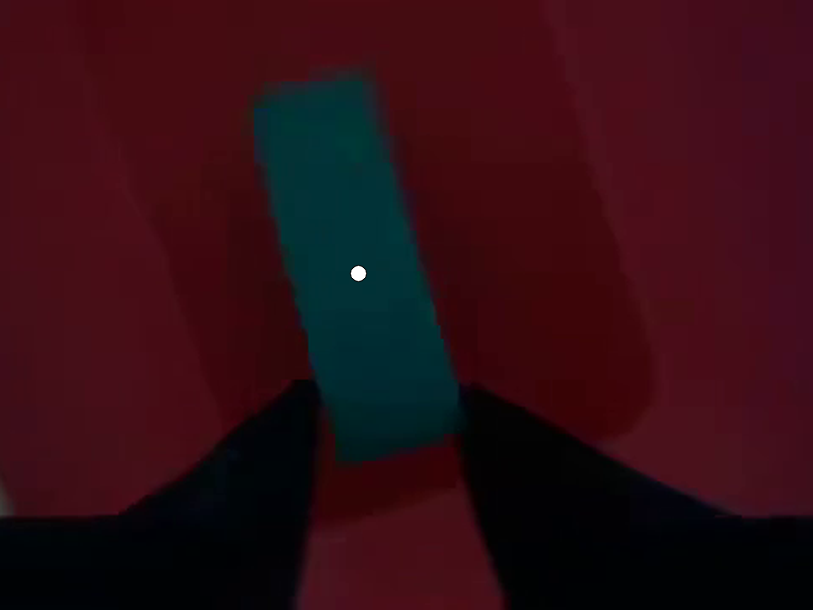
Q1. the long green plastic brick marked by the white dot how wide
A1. 2.3 cm.

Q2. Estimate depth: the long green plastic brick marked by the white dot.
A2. 9.9 cm.

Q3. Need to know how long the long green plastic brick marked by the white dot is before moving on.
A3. 7.0 cm.

